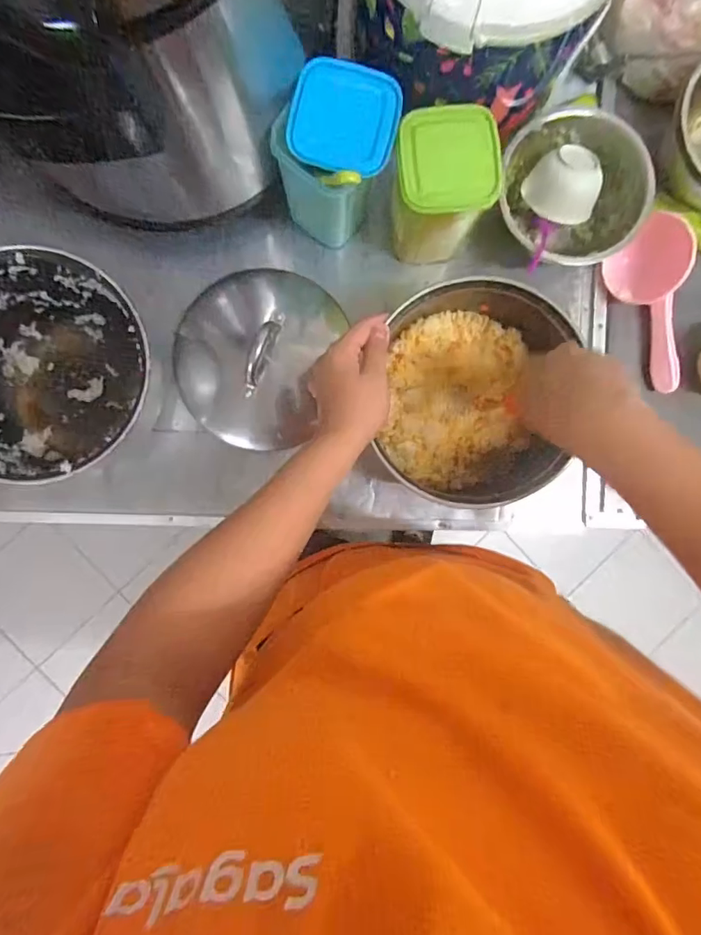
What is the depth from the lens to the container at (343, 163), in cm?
55.2
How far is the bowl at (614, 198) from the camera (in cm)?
59.6
